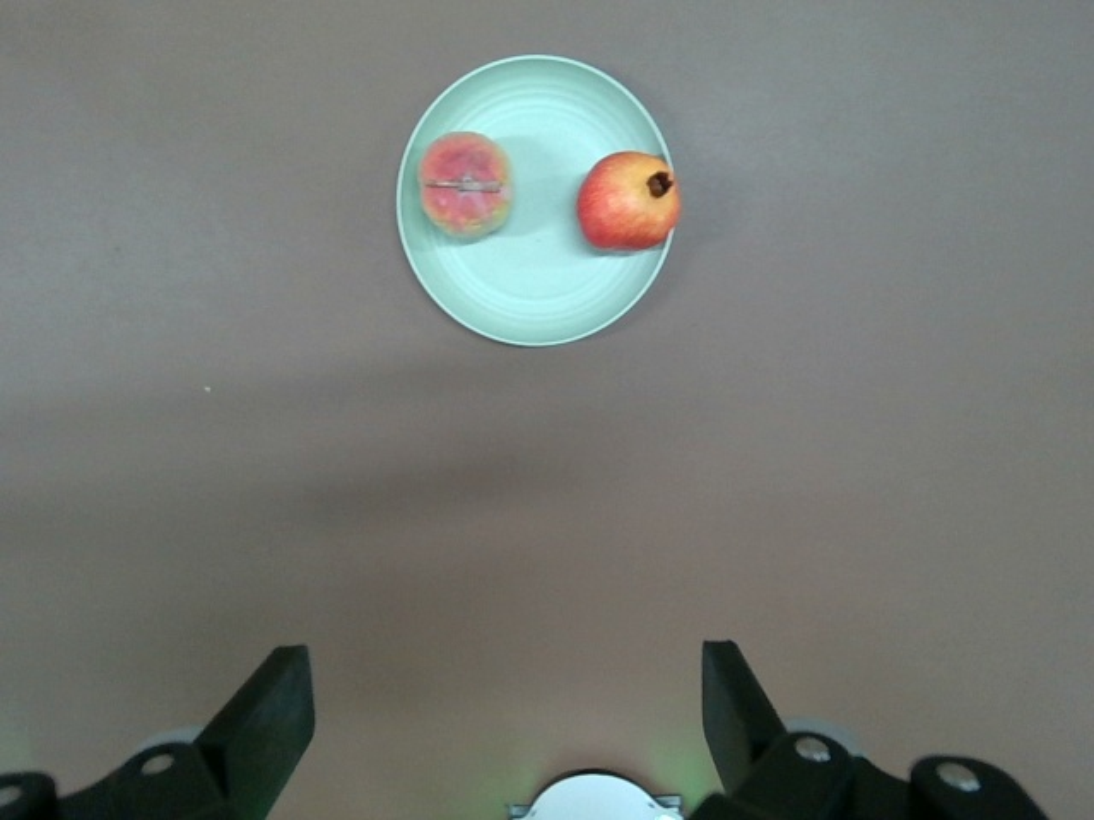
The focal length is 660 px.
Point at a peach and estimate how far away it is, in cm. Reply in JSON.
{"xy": [465, 180], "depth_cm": 49.3}
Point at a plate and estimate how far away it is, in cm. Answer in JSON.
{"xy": [530, 286], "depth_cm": 56.6}
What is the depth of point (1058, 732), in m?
0.65
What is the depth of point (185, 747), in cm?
10.8
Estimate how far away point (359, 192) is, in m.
0.56
